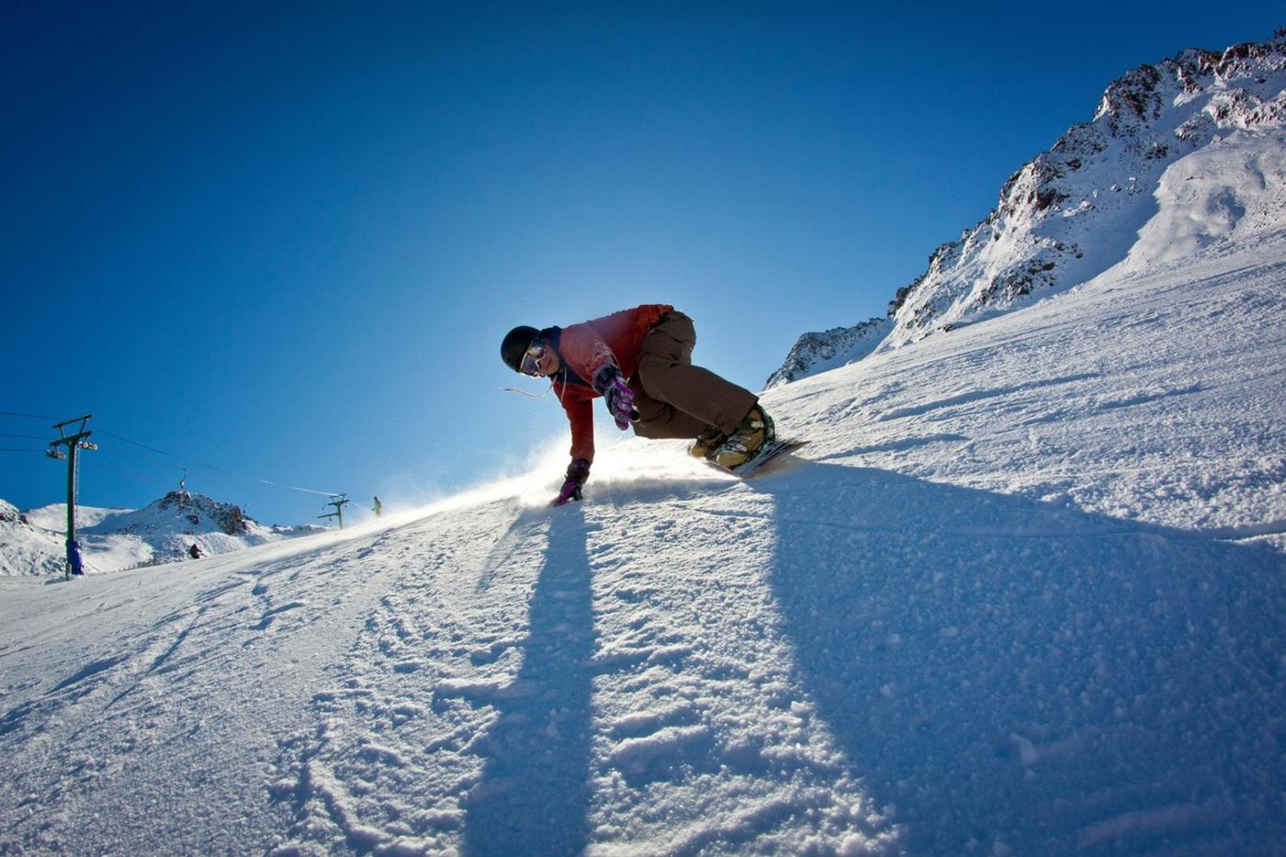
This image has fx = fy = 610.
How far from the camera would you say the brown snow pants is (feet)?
9

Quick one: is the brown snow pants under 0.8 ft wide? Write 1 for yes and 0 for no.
0

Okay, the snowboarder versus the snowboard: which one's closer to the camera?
snowboard

